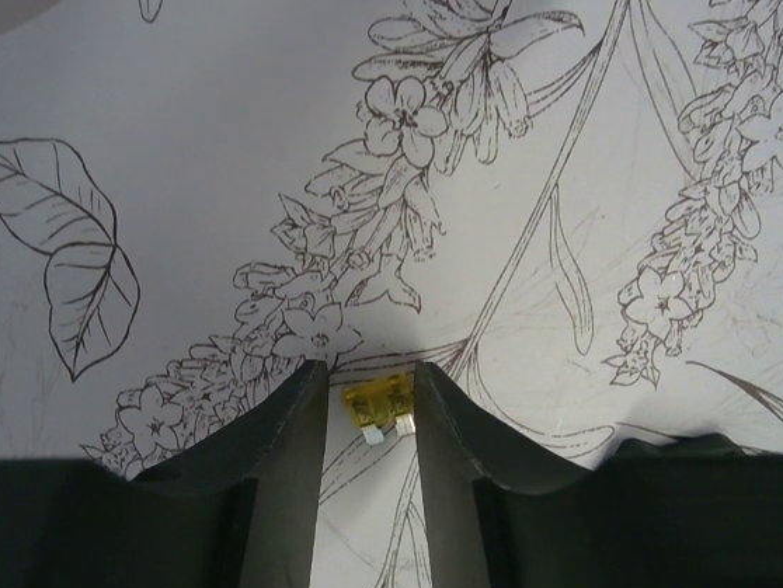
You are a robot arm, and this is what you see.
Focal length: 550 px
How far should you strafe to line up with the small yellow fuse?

0.8 cm to the right

